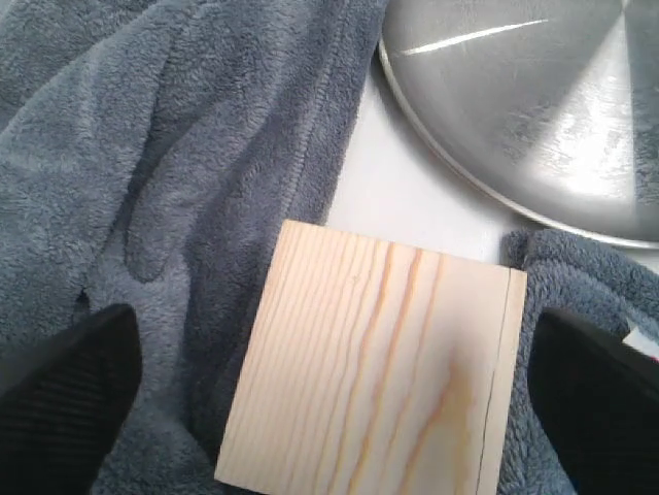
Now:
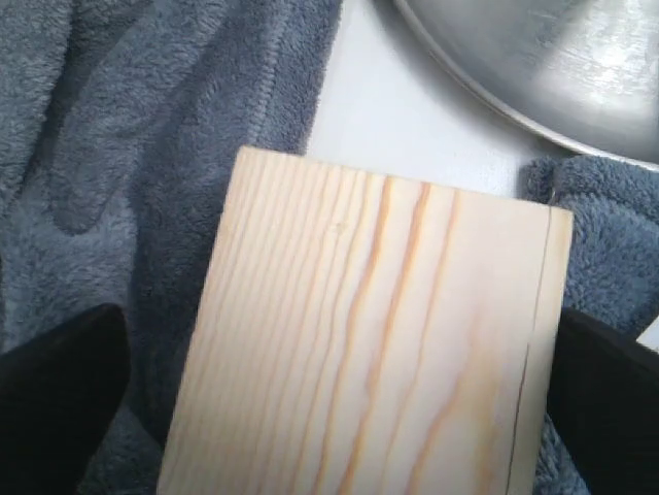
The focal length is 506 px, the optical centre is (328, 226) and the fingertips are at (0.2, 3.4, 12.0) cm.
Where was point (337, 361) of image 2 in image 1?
[351, 381]
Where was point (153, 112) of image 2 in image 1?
[208, 187]
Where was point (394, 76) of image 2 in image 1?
[400, 163]
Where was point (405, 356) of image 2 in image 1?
[402, 377]
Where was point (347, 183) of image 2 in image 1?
[361, 247]
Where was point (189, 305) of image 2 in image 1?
[229, 343]
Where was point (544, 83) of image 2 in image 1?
[522, 170]
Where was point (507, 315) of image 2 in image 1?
[478, 349]
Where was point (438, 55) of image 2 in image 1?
[434, 147]
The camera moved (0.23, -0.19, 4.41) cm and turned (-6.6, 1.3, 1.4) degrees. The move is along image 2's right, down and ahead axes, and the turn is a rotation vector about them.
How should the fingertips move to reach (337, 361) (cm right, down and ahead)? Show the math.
Same point in image 1: (351, 381)
Lens distortion: small
Without the rotation = (351, 381) rotated by (6.6, -1.3, -1.4) degrees = (342, 319)
Parallax in y = 319 − 361 = -42 px
Pixels from centre = 319 − 226 = 93 px
Depth = (focal length × move down − pixels from centre × move ahead) ÷ parallax = (506 × (-0.19) − 93 × 4.41) ÷ (-42) = (-96.14 − 410.13) ÷ (-42) = -506.27 ÷ (-42) = 12.1 cm
Right of the camera = (x − centre x) × depth ÷ focal length = (337 − 328) × 12.1 ÷ 506 = 0.2 cm
Down from the camera = (y − centre y) × depth ÷ focal length = (361 − 226) × 12.1 ÷ 506 = 3.2 cm
Offset = (right, down, depth) − fingertips = (0.2, 3.2, 12.1) − (0.2, 3.4, 12.0) = (0.0, -0.2, 0.1) cm
Would the fingertips close on that exact spot? yes
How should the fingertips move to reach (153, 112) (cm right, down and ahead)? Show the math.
Same point in image 1: (208, 187)
Lens distortion: small
Without the rotation = (208, 187) rotated by (6.6, -1.3, -1.4) degrees = (192, 130)
Parallax in x = 192 − 153 = 39 px
Pixels from centre = 192 − 328 = -136 px
Depth = (focal length × move right − pixels from centre × move ahead) ÷ parallax = (506 × 0.23 − (-136) × 4.41) ÷ 39 = (116.38 − (-599.76)) ÷ 39 = 716.14 ÷ 39 = 18.4 cm
Right of the camera = (x − centre x) × depth ÷ focal length = (153 − 328) × 18.4 ÷ 506 = -6.4 cm
Down from the camera = (y − centre y) × depth ÷ focal length = (112 − 226) × 18.4 ÷ 506 = -4.1 cm
Offset = (right, down, depth) − fingertips = (-6.4, -4.1, 18.4) − (0.2, 3.4, 12.0) = (-6.6, -7.5, 6.4) cm
Would the fingertips close on that exact spot? no
